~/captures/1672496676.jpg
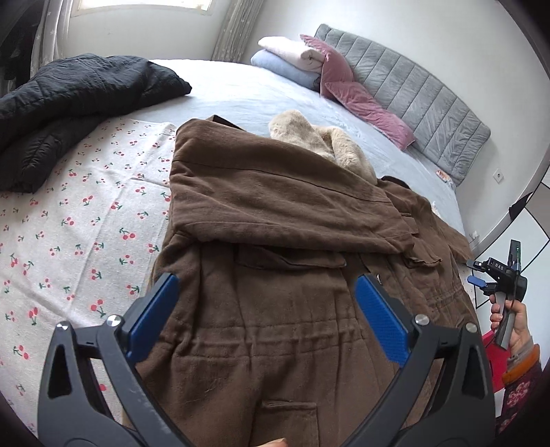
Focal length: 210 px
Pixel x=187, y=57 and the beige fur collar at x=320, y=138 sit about 78.2 inches from each other.
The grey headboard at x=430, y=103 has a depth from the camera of 39.9 inches.
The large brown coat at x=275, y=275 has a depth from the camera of 7.5 inches.
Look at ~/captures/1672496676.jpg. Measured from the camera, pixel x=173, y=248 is 6.4 inches away.
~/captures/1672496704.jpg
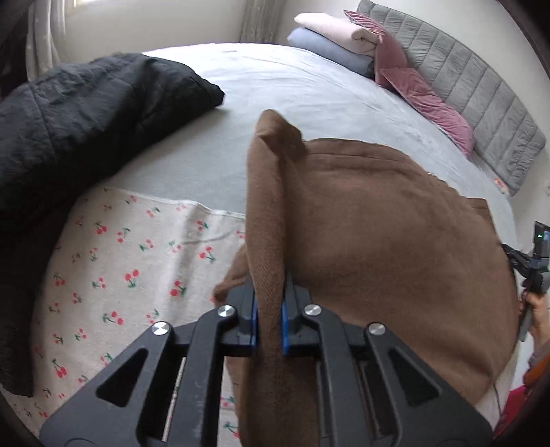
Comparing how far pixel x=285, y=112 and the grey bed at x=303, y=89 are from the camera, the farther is the grey bed at x=303, y=89.
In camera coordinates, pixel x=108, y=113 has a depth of 6.7 inches.
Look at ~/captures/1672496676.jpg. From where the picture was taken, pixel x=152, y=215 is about 8.0 inches away.
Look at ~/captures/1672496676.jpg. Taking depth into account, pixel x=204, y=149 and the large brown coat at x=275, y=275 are 6.8 inches apart.
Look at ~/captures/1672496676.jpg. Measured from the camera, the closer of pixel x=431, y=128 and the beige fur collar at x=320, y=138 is the beige fur collar at x=320, y=138.
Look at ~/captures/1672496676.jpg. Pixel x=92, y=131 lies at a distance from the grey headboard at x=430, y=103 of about 71.4 inches.
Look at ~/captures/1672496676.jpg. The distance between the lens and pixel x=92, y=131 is 10.4 inches.
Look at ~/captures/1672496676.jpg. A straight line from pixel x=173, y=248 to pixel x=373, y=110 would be 54.4 inches long.
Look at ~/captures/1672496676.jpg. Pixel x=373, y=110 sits 42.7 inches from the camera.
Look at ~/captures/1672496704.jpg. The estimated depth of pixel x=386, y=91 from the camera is 31.8 inches.
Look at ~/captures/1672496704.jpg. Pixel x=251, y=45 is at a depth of 30.6 inches.
